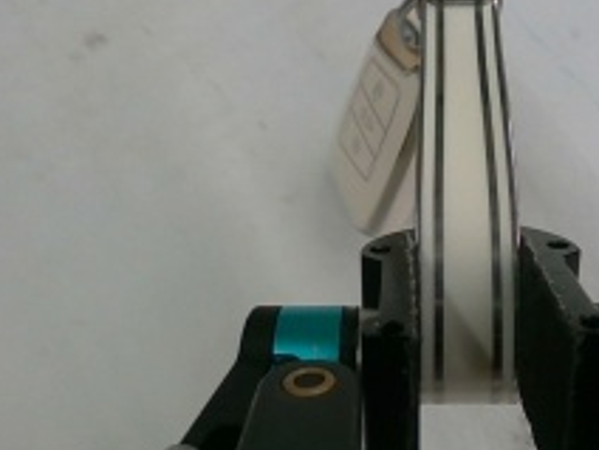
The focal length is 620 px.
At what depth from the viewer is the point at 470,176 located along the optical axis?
0.090 metres

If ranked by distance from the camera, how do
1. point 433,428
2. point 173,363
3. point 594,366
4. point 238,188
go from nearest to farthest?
point 594,366 → point 433,428 → point 173,363 → point 238,188

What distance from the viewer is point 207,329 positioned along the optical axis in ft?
0.664

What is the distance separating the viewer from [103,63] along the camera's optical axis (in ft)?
0.843

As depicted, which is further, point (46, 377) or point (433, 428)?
point (46, 377)

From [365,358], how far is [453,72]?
4.8cm

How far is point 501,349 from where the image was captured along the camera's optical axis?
88mm

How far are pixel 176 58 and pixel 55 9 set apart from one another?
0.062 m

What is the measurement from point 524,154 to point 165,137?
0.128 metres

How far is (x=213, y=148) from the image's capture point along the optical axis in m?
0.229

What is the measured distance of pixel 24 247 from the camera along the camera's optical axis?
0.231 meters

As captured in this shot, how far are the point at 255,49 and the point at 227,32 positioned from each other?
15 millimetres

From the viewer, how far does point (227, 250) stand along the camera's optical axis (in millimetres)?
212

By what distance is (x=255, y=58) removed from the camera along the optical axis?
241 mm

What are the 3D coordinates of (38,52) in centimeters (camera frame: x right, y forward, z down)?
(-10.1, 26.7, -6.8)

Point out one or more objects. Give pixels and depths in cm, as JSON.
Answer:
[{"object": "strap", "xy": [461, 188], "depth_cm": 9.0}]

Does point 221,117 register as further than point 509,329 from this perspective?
Yes

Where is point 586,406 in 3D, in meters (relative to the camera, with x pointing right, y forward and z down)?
(0.034, 0.068, 0.022)
